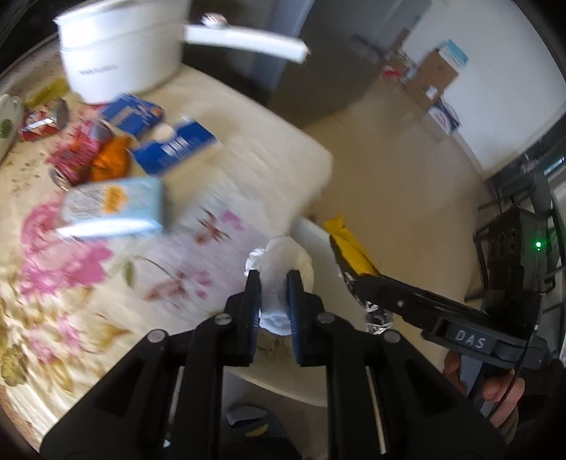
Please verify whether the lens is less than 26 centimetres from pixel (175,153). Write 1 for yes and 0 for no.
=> 1
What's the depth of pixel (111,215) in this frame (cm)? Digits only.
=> 14.5
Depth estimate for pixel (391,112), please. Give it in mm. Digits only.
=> 1169
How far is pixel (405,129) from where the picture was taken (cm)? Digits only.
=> 113.9
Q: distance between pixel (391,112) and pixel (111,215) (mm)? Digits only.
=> 1570
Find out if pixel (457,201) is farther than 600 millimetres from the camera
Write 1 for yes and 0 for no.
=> 1
